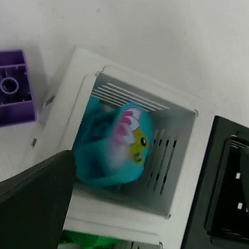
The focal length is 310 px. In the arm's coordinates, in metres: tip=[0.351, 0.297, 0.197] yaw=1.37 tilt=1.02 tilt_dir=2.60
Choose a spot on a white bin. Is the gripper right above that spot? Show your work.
White bin: pixel (186, 163)
Where the gripper would land: (106, 150)
Error right in the picture ≈ 0.046 m
Error up in the picture ≈ -0.009 m
Picture right, in the arm's axes = (cos(yaw), sin(yaw)) = (cos(1.37), sin(1.37)) = (0.199, 0.980)
Picture up, in the arm's axes = (-sin(yaw), cos(yaw)) = (-0.980, 0.199)
Move = error right × picture right + error up × picture up = 0.046 × (0.199, 0.980) + (-0.009) × (-0.980, 0.199) = (0.018, 0.043) m
New position = tip + move = (0.351, 0.297) + (0.018, 0.043) = (0.369, 0.340) m
Length of the move = √(0.018² + 0.043²) = 0.047 m
Lined up (within 0.02 m)? 0.047 ≥ 0.02, so no
